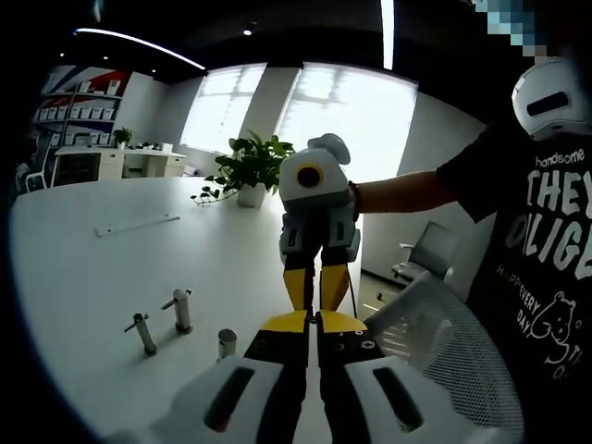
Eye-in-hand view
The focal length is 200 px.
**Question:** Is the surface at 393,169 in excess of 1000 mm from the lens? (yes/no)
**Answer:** yes

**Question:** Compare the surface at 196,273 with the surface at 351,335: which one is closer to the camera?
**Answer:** the surface at 351,335

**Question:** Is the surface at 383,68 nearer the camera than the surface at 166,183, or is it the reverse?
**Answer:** the surface at 166,183

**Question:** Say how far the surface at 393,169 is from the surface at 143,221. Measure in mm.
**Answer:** approximately 2506 mm

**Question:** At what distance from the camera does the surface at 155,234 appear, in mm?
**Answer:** approximately 387 mm

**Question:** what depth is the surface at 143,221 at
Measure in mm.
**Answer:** approximately 412 mm

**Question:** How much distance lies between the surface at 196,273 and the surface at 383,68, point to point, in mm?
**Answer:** approximately 3175 mm

